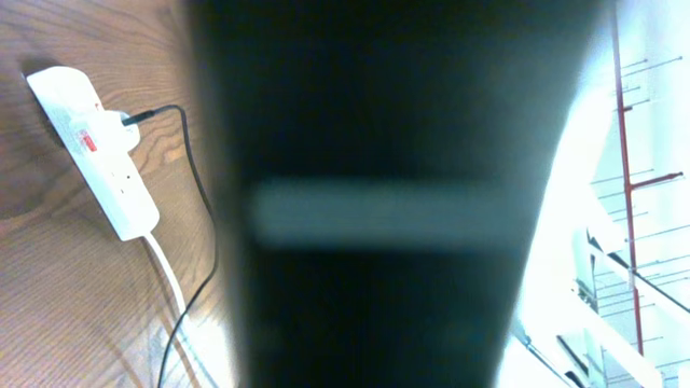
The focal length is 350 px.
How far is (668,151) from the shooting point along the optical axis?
260.1 cm

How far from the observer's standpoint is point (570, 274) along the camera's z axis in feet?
10.694

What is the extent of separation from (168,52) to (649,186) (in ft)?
10.931

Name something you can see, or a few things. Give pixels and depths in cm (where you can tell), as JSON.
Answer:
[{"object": "socket", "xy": [97, 162], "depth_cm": 39.2}, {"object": "phone", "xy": [399, 162]}]

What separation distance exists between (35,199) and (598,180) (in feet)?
10.838

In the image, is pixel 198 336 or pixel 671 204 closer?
pixel 198 336

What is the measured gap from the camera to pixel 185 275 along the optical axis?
0.529m

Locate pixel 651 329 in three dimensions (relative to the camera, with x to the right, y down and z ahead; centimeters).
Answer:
(249.8, 111.4, 284.8)

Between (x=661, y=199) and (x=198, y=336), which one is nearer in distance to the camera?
(x=198, y=336)

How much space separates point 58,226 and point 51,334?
0.104 meters

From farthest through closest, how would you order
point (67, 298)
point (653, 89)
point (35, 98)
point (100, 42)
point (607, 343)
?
1. point (607, 343)
2. point (653, 89)
3. point (100, 42)
4. point (35, 98)
5. point (67, 298)

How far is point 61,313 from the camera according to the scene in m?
0.329

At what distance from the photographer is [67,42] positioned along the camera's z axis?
430 mm

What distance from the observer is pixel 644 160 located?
2640 mm

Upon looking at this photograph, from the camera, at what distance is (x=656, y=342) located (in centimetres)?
284.9

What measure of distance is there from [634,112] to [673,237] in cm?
102.9

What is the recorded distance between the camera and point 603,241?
2.777 meters

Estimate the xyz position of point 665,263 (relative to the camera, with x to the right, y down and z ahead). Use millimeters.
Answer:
(2495, 548, 2718)
